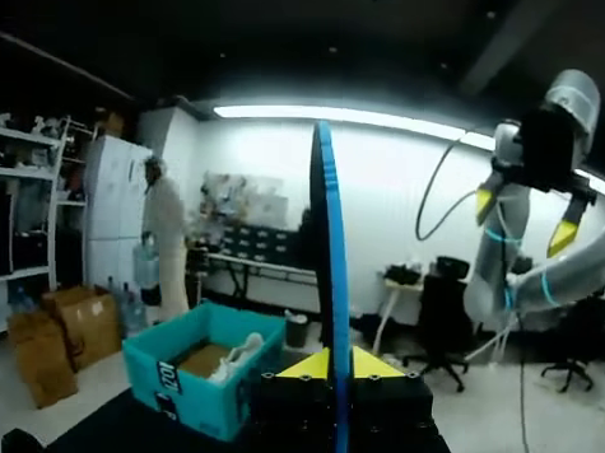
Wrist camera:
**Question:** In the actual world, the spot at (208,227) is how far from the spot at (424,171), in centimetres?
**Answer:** 290.1 centimetres

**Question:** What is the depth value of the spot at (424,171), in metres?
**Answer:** 2.952 metres

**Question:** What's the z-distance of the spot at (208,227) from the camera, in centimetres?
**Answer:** 356.9 centimetres

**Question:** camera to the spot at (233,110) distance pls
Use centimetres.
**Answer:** 311.6 centimetres

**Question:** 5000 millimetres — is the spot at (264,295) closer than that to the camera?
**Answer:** yep

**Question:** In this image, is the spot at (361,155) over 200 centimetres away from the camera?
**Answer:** yep

